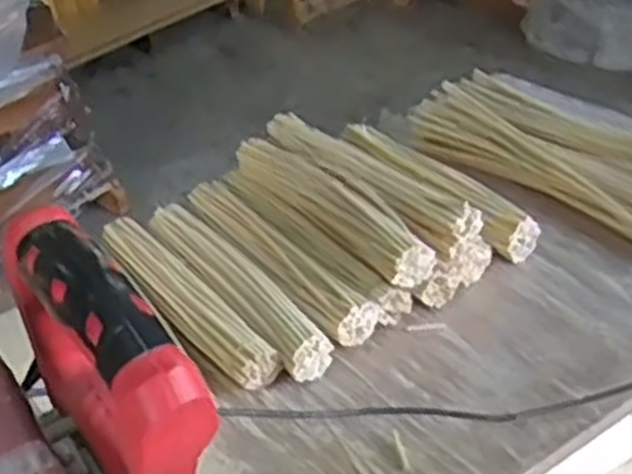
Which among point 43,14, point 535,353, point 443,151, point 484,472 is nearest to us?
point 484,472

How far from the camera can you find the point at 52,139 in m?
2.473

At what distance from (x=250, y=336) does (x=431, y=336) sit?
0.212m

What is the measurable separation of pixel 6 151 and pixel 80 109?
0.263m

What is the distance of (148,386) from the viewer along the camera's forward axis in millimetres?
365

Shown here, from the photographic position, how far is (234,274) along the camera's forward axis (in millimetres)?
1147

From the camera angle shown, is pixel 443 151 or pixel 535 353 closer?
pixel 535 353

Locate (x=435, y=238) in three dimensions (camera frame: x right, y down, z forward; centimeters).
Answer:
(14.1, 0.2, 108.6)

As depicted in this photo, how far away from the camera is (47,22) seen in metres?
2.389

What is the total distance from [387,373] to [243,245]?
0.890 feet

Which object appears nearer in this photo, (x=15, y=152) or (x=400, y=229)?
(x=400, y=229)

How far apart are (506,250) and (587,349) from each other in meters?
0.173

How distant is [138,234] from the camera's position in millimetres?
1245

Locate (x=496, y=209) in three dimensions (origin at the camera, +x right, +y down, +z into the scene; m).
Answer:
(0.227, -0.035, 1.162)

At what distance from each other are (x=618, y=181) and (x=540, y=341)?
0.282 meters

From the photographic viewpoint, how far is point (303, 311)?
3.533ft

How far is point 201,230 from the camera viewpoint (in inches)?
48.60

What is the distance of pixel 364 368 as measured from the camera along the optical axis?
105.2cm

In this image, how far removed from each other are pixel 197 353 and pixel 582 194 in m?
0.552

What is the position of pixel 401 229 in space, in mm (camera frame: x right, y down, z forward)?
(101, -9, 1089)

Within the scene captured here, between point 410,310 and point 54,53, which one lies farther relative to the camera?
point 54,53

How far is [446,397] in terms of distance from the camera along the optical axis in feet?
3.284

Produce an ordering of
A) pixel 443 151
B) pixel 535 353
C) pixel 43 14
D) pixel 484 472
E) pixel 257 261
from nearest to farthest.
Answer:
1. pixel 484 472
2. pixel 535 353
3. pixel 257 261
4. pixel 443 151
5. pixel 43 14
